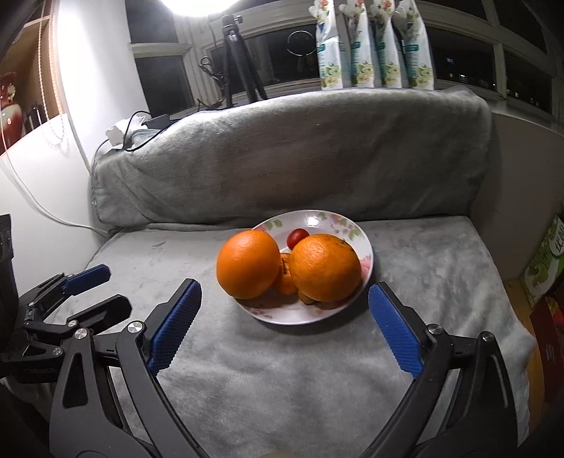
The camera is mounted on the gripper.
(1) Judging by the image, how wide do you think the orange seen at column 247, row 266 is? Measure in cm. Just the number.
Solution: 6
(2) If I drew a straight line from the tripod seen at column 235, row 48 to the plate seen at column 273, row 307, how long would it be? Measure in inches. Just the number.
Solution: 17
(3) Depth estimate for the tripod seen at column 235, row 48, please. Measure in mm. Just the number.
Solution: 296
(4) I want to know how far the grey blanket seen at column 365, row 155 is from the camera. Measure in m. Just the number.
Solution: 0.26
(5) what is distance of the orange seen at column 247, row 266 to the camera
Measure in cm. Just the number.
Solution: 20
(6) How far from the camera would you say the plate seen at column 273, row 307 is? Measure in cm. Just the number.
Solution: 22
